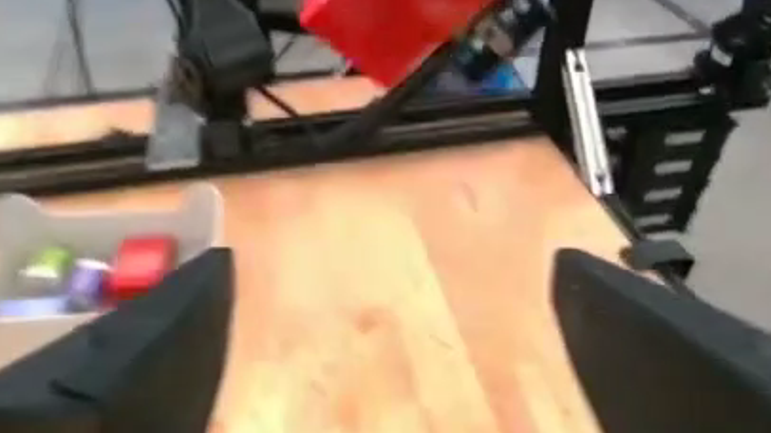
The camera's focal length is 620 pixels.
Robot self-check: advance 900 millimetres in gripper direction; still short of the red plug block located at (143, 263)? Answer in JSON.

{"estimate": false}

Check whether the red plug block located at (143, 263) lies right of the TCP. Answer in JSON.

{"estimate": false}

